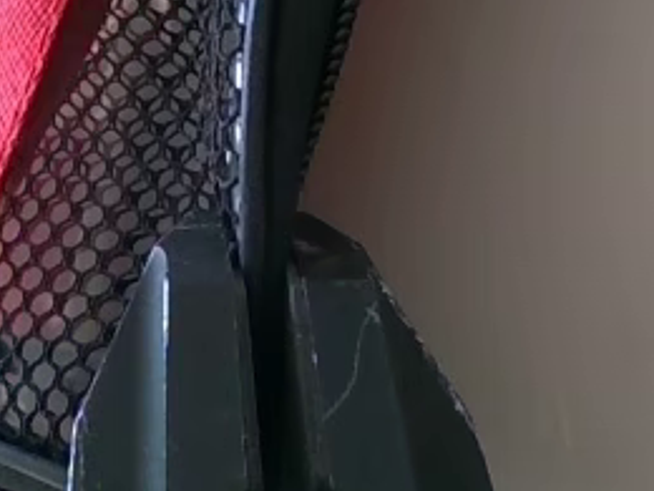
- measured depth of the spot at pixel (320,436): 8.7 centimetres
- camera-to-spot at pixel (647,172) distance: 13.0 centimetres
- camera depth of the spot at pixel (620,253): 13.0 centimetres
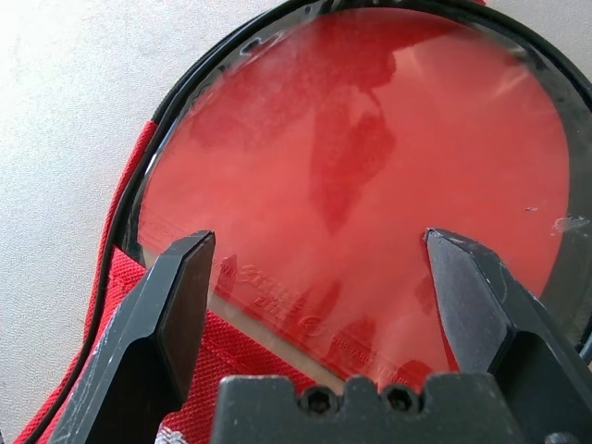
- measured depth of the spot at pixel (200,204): 15.1 centimetres
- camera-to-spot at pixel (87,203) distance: 18.0 centimetres
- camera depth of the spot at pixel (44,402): 14.3 centimetres
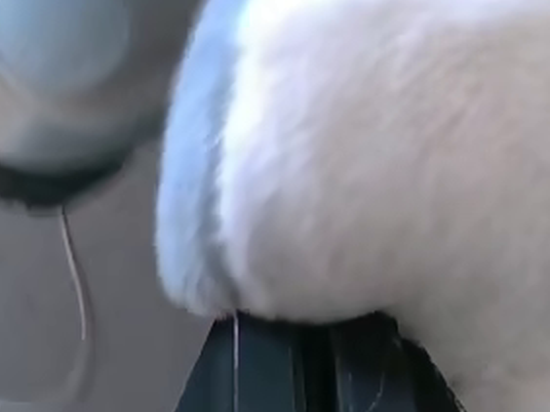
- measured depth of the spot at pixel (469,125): 9.4 centimetres
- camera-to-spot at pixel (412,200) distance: 9.7 centimetres
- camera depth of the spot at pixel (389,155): 9.6 centimetres
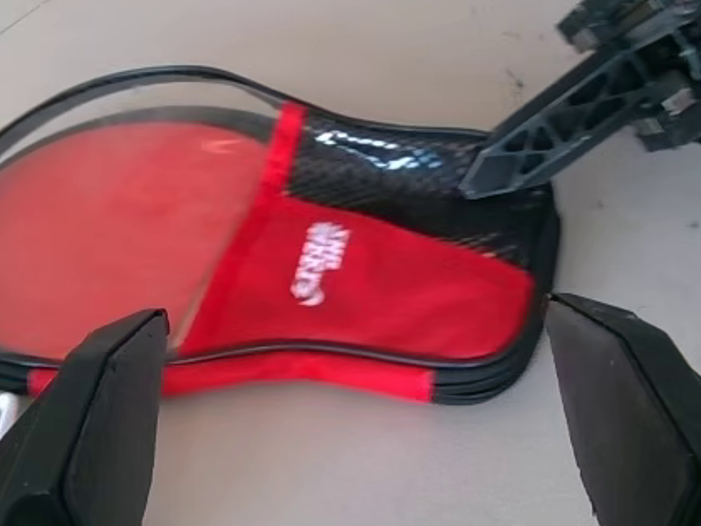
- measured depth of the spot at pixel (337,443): 23.4 centimetres
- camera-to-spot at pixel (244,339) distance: 24.5 centimetres
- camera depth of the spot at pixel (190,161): 33.0 centimetres
